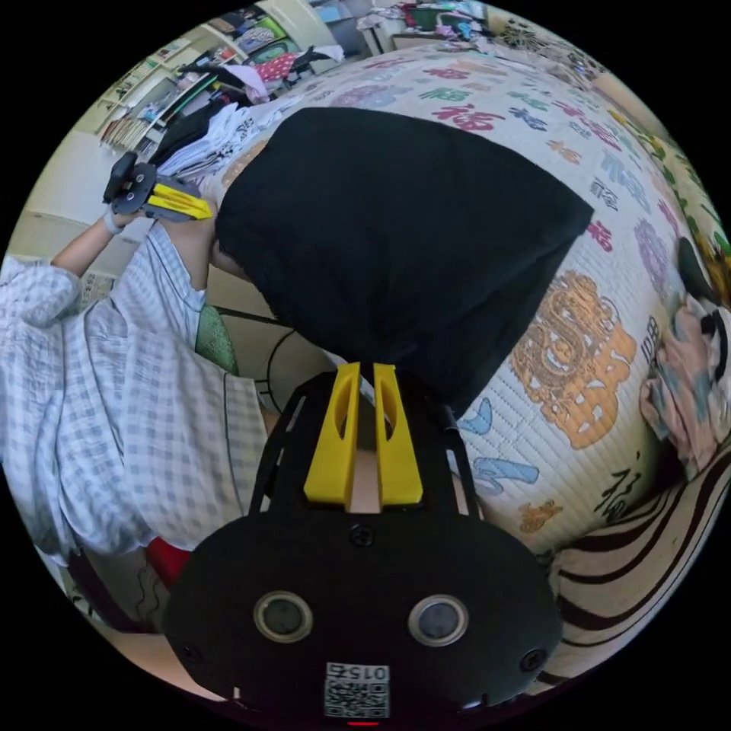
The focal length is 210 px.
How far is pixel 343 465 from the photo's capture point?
66 mm

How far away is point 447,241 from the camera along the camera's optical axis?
6.00 inches

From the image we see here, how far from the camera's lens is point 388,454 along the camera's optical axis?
0.070 m

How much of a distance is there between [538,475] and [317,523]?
0.681 feet

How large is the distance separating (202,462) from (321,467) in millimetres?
161

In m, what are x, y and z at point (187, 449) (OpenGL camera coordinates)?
(-0.158, -0.069, -0.141)

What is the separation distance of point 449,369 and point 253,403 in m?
0.209

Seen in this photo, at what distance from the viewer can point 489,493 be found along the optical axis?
0.539 ft

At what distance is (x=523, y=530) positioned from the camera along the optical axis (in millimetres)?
153

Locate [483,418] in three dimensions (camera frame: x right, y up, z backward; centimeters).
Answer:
(10.1, -4.0, -16.5)

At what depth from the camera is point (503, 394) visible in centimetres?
15.9

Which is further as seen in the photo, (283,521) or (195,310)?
(195,310)

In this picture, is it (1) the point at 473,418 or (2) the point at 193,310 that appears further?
(2) the point at 193,310

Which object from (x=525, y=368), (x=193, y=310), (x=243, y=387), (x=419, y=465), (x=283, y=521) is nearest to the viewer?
(x=283, y=521)

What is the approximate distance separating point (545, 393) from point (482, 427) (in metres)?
0.066

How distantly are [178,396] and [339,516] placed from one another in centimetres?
20.7

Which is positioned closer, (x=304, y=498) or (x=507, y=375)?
(x=304, y=498)

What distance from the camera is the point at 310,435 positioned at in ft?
0.249

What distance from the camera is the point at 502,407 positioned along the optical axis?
15.9cm

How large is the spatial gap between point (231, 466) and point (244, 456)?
17mm

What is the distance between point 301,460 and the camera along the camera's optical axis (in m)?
0.068

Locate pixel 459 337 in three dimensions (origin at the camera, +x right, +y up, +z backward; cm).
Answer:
(7.8, 2.9, -16.6)

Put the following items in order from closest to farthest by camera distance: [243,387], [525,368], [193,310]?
[525,368], [243,387], [193,310]
